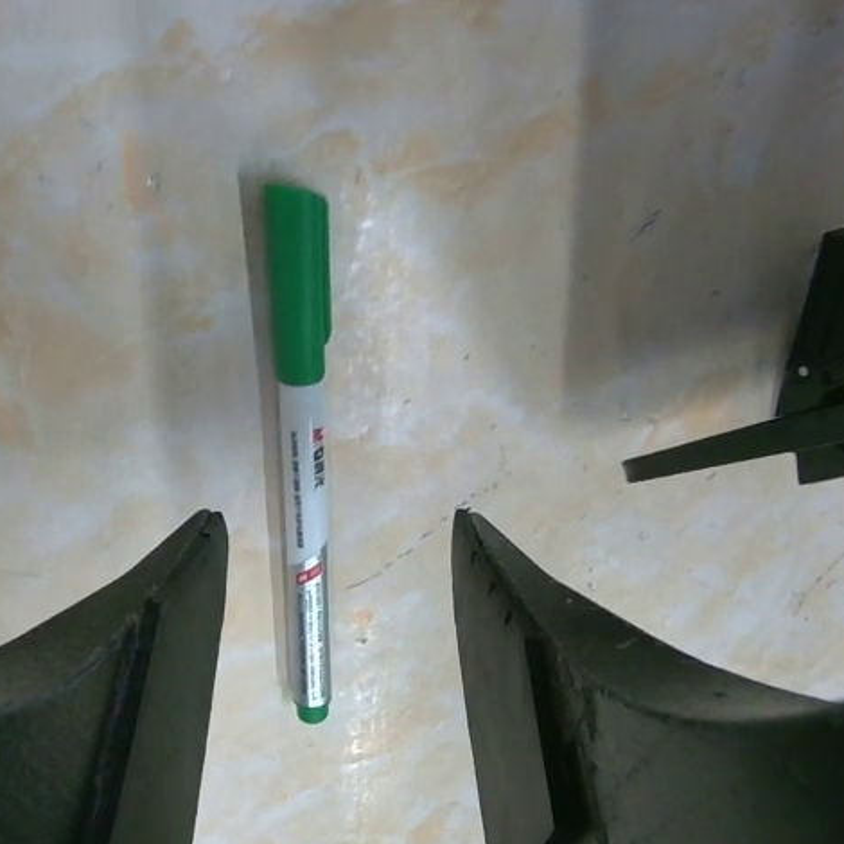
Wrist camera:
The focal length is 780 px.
open gripper how much for the green cap near column 295, row 216, in cm? Tell me briefly.
About 1.2 centimetres, judging by the image.

I'm curious how long the green cap near column 295, row 216 is. [cm] Tell me briefly.
About 4.2 centimetres.

